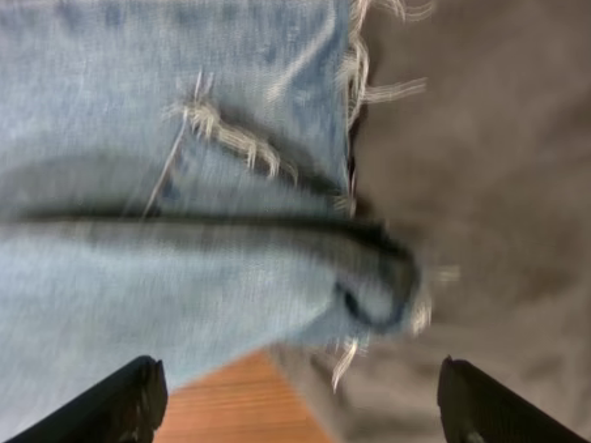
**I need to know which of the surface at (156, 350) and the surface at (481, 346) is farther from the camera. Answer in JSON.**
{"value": "surface at (156, 350)"}

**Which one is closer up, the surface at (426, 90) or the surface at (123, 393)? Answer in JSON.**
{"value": "surface at (123, 393)"}

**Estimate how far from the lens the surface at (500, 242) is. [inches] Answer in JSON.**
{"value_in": 5.9}

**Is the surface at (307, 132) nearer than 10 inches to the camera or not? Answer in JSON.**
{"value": true}

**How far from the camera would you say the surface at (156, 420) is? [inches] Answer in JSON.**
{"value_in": 3.6}

